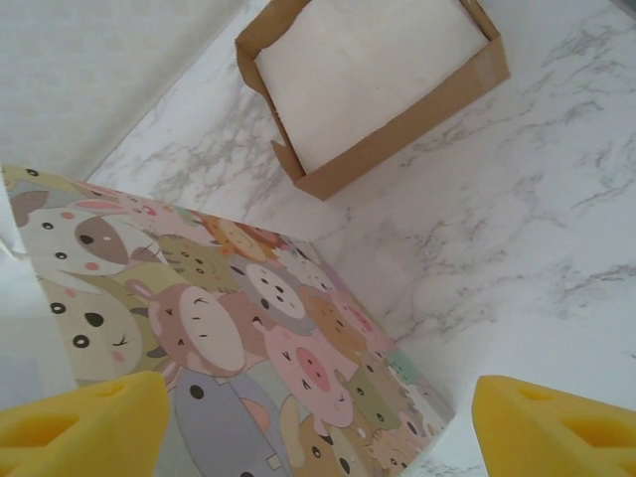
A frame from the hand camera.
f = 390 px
1. Figure out the distance from the fingertips to the brown napkin box at pixel [397, 149]. [inches]
12.3 inches
